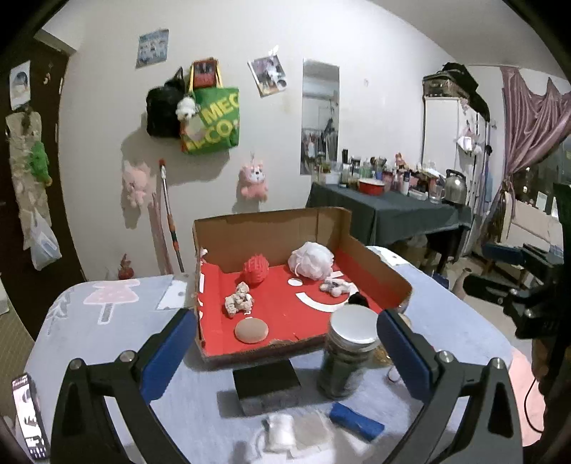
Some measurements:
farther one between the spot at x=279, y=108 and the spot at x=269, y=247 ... The spot at x=279, y=108.
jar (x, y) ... x=344, y=361
